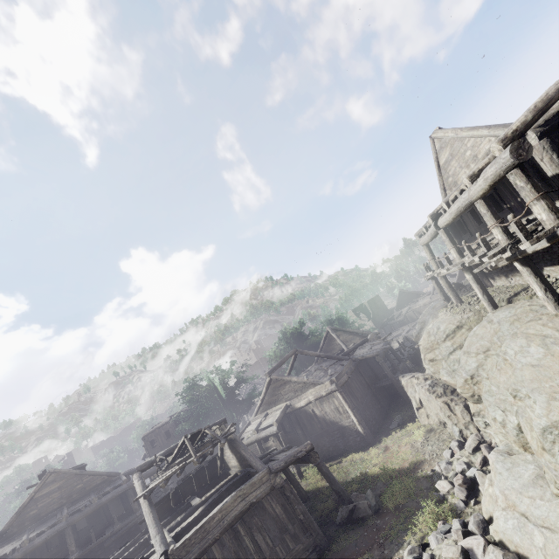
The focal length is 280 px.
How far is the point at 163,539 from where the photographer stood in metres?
10.8

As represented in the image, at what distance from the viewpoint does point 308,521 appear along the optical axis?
11.9 m

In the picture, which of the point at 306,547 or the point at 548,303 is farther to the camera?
the point at 306,547

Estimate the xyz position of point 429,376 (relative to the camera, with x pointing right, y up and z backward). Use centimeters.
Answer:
(961, -619, -1794)

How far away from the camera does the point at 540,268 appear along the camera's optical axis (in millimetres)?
12188

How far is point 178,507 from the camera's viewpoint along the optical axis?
17469 mm

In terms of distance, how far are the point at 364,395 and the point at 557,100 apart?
815 inches

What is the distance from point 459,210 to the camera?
11078 mm

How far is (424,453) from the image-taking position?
14461 mm

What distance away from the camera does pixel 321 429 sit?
68.9ft

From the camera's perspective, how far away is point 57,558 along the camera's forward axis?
20.8 meters

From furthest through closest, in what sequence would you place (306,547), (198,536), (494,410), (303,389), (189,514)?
(303,389) → (189,514) → (306,547) → (198,536) → (494,410)

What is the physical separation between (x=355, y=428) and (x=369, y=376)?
247 inches

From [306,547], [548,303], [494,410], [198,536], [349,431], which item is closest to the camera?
[548,303]

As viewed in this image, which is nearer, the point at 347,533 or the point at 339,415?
the point at 347,533

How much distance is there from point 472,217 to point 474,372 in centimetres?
812

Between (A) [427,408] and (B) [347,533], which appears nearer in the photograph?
(B) [347,533]

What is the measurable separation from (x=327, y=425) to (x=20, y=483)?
7213 cm

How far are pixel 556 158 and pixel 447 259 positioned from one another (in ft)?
22.1

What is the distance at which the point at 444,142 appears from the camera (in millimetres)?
13852

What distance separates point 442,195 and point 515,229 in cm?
1008

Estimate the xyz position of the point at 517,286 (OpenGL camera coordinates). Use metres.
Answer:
(11.32, -0.35, -13.29)

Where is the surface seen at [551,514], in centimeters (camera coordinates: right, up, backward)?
(649, -560, -667)
